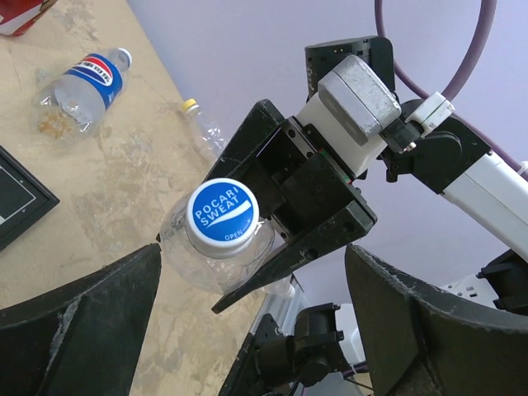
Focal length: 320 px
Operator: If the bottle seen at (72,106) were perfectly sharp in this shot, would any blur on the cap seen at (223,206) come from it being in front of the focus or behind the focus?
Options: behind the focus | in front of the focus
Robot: in front of the focus
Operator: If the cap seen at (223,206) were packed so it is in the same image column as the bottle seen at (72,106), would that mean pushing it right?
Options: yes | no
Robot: no
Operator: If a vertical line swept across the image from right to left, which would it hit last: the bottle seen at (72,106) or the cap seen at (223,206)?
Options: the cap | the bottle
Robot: the bottle
